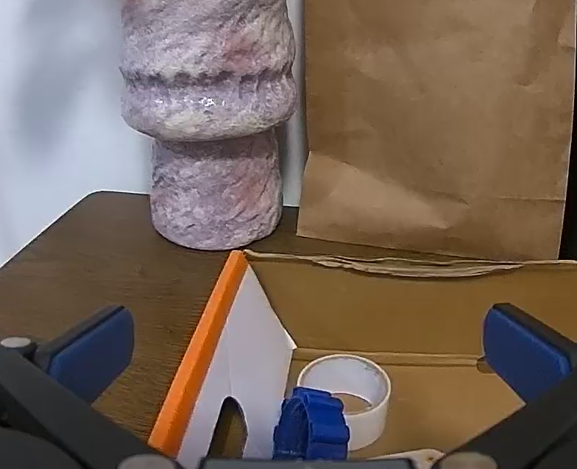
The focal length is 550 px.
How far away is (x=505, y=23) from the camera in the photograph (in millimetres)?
340

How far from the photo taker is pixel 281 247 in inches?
16.99

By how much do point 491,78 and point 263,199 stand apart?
7.64 inches

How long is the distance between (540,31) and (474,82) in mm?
62

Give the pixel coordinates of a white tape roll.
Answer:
[347, 389]

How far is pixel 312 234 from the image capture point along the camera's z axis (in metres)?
0.439

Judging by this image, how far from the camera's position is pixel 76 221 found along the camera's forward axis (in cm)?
47.3

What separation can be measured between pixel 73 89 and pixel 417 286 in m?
0.409

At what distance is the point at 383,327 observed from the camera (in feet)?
0.975

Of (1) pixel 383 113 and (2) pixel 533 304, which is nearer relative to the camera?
(2) pixel 533 304

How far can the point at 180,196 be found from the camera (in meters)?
0.409

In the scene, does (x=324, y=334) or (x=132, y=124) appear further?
(x=132, y=124)

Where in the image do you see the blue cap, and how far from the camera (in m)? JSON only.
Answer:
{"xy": [311, 428], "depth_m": 0.206}

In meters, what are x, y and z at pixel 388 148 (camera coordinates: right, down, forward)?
(0.075, -0.064, 0.403)

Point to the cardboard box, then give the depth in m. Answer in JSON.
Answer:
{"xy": [196, 375], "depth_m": 0.204}

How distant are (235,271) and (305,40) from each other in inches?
8.73

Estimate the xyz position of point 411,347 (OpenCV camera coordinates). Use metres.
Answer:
(0.069, 0.065, 0.303)

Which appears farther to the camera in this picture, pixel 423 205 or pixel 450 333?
pixel 423 205

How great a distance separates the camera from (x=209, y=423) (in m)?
0.202

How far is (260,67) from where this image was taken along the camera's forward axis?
0.360m
